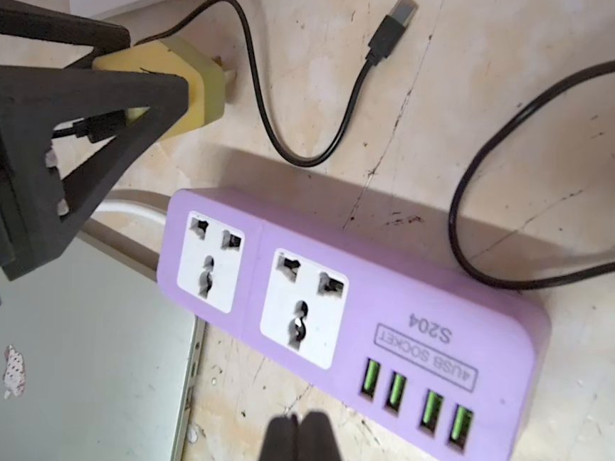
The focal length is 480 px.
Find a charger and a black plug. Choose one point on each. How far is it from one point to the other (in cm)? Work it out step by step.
Charger: pixel (425, 346), depth ≈ 15.4 cm
Black plug: pixel (386, 35), depth ≈ 19.0 cm
Gap across the image ≈ 10.4 cm
Depth gap = 19.0 − 15.4 = 3.6 cm
Distance = √(gap across the image² + depth gap²) = √(10.4² + 3.6²) = 11.0 cm
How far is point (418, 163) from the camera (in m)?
0.188
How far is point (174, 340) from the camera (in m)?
0.244
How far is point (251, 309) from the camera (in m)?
0.194
